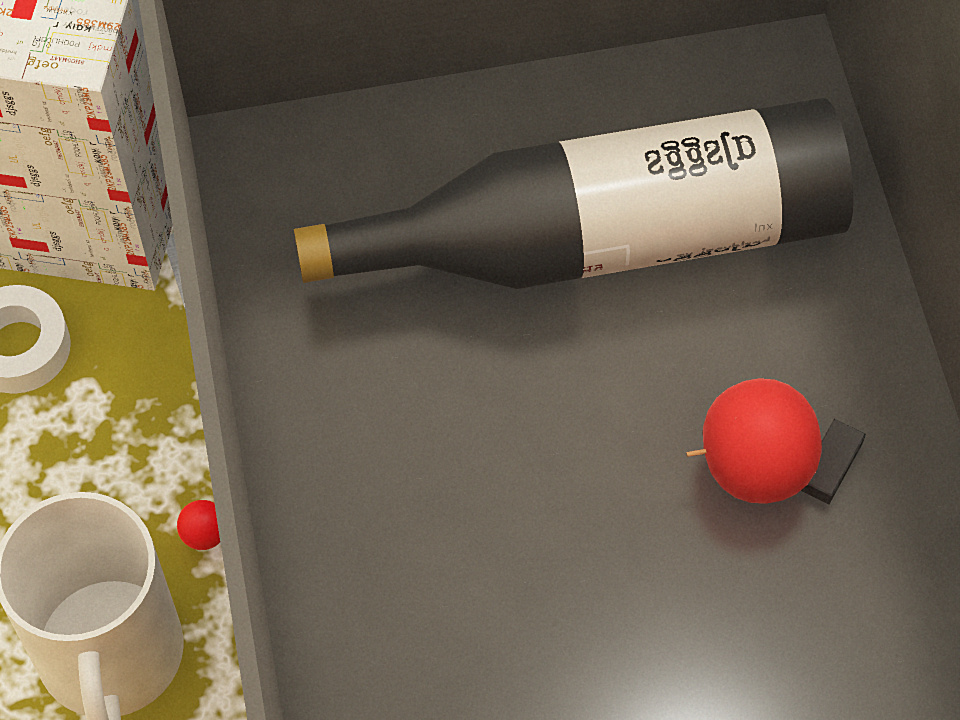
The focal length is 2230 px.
The scene depth at the bottle @ (612, 202) is one hundred nineteen centimetres.
A straight line from the ball @ (199, 525) to the bottle @ (612, 202) would be twenty-eight centimetres long.
The photo places point (583, 331) at a depth of one hundred twenty-four centimetres.
